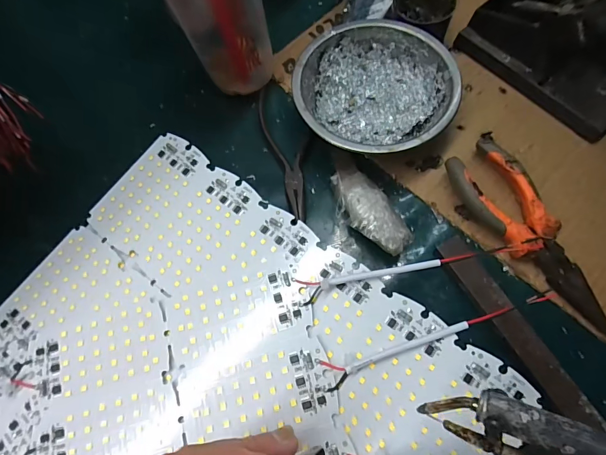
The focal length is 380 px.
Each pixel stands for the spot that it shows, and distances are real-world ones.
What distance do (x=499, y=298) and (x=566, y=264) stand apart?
5.2 centimetres

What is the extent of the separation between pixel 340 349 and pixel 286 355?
0.104 feet

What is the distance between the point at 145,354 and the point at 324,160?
0.649 ft

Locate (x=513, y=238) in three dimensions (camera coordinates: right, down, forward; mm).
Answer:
(148, 8, 266)

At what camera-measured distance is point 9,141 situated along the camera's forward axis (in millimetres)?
332

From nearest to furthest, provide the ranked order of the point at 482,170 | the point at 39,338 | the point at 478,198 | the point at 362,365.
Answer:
the point at 362,365, the point at 39,338, the point at 478,198, the point at 482,170

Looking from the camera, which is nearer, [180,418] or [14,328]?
[180,418]

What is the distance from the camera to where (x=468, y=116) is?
32.4 cm

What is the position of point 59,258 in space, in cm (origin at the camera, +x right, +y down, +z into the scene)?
(-16.8, 2.1, 26.1)

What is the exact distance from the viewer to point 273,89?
0.352 metres

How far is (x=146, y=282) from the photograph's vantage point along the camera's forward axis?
0.251 metres

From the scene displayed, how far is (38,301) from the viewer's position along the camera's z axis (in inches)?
10.01

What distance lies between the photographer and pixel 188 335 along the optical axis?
0.234 meters

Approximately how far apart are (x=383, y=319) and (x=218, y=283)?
4.15 inches

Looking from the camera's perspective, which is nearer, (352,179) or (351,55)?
(352,179)

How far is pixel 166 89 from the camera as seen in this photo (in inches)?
14.12

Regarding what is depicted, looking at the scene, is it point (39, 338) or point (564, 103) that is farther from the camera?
point (564, 103)

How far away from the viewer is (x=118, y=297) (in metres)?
0.249

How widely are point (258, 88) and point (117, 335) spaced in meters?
0.232

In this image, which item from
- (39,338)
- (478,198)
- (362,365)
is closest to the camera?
(362,365)

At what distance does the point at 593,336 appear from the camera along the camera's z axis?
258mm

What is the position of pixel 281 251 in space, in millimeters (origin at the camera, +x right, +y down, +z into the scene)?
(-14, 16, 247)

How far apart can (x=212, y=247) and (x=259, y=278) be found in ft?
0.132
